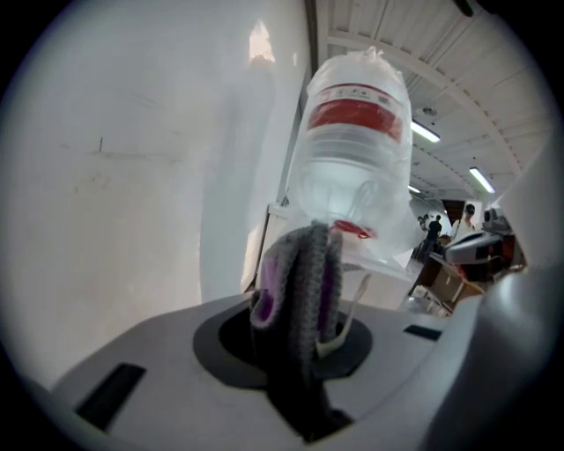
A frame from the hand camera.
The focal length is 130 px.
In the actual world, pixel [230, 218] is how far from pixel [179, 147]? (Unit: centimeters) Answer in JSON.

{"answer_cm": 35.1}

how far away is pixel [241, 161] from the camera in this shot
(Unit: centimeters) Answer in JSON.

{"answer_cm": 50.1}

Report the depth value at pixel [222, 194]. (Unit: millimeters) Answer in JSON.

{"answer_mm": 447}

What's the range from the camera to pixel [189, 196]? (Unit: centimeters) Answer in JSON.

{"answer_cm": 30.4}

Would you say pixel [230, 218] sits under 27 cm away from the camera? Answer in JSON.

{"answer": false}

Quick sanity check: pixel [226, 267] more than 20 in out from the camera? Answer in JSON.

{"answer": true}

